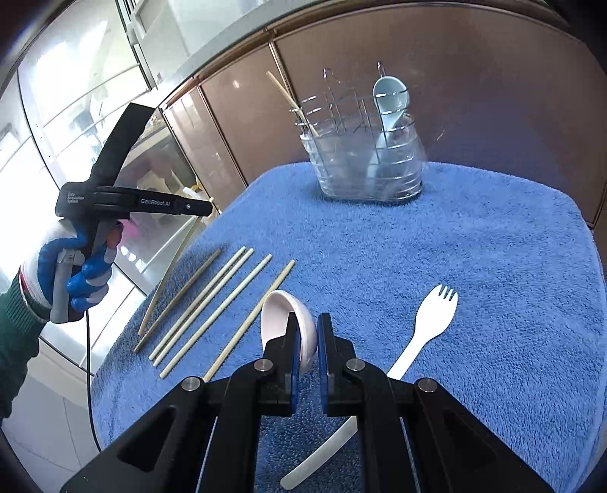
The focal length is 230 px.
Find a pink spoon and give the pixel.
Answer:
(274, 317)

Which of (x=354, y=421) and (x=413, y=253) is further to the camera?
(x=413, y=253)

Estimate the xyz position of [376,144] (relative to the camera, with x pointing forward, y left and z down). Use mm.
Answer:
(218, -71, -120)

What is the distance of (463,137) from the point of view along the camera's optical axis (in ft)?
0.820

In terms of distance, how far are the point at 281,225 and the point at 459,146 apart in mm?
291

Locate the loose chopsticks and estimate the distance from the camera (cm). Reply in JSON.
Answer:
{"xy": [222, 306], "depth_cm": 23.5}

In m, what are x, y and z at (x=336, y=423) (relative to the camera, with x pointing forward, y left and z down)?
(0.130, -0.019, 0.113)

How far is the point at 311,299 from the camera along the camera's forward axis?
213 millimetres

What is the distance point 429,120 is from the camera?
26.4 cm

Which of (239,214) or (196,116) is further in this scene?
(196,116)

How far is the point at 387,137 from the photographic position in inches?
8.15

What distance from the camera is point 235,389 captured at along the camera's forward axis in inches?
2.53

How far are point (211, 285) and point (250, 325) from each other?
0.090 m

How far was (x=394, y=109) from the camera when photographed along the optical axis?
0.182 m

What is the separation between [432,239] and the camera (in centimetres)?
21.2

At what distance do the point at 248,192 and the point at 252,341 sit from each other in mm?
315

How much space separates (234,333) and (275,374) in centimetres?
15.1

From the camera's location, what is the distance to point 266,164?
1.715ft

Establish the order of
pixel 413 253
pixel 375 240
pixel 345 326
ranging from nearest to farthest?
pixel 345 326, pixel 413 253, pixel 375 240

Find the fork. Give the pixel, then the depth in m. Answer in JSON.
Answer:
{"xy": [429, 322], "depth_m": 0.153}
